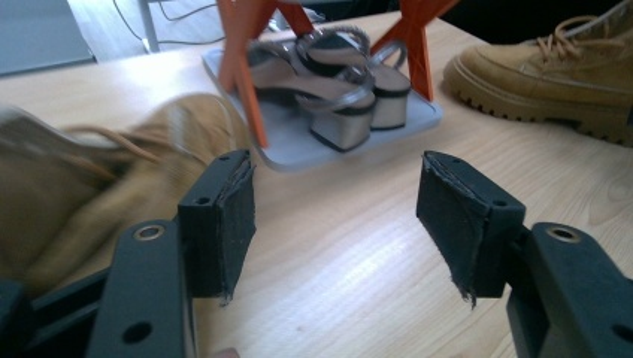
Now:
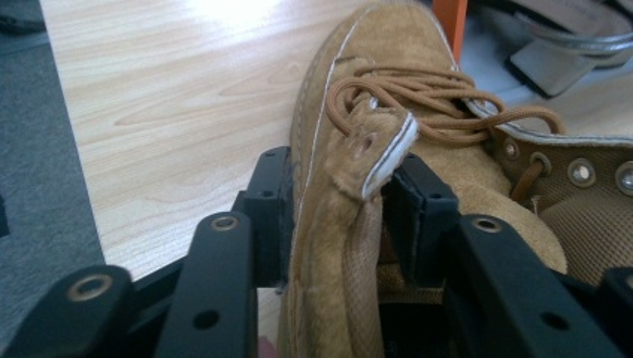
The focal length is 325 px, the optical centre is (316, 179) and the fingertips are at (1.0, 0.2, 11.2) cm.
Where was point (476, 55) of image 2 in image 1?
[292, 131]
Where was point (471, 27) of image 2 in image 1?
[288, 113]
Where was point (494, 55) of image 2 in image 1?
[305, 129]
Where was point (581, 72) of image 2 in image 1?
[353, 128]
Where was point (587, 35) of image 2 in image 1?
[332, 98]
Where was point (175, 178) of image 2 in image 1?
out of view
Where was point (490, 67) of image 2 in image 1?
[301, 137]
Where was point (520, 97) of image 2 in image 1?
[322, 154]
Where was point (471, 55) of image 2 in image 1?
[285, 131]
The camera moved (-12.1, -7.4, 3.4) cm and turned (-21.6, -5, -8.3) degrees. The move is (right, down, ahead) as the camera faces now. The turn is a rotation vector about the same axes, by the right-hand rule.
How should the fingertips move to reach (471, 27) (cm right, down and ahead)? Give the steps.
Match in image 1: (288, 113)
Lens distortion: small
Corrected for the turn = (288, 113) rotated by (21.6, 5, 8.3) degrees = (336, -34)
Shift in x = 336 - 471 = -135 px
Pixels from centre = 336 - 316 = 20 px
Depth = (focal length * move right - pixels from centre * move ahead) / shift = (325 * (-12.1) - 20 * 3.4) / (-135) = (-3932.5 - 68) / (-135) = -4000.5 / (-135) = 29.6 cm
Right of the camera: about 14.2 cm
Down from the camera: about -14.0 cm
From the fingertips = (right, down, depth) - fingertips = (14.2, -14.0, 29.6) - (1.0, 0.2, 11.2) = (13.2, -14.2, 18.4) cm
Between the fingers? no
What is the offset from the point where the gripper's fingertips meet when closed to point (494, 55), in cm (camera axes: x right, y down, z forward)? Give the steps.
Match in image 1: (305, 129)
Lens distortion: small
Corrected for the turn = (305, 129) rotated by (21.6, 5, 8.3) degrees = (352, -10)
Shift in x = 352 - 494 = -142 px
Pixels from centre = 352 - 316 = 36 px
Depth = (focal length * move right - pixels from centre * move ahead) / shift = (325 * (-12.1) - 36 * 3.4) / (-142) = (-3932.5 - 122.4) / (-142) = -4054.9 / (-142) = 28.6 cm
Right of the camera: about 15.9 cm
Down from the camera: about -10.9 cm
From the fingertips = (right, down, depth) - fingertips = (15.9, -10.9, 28.6) - (1.0, 0.2, 11.2) = (14.9, -11.1, 17.4) cm
Between the fingers? no
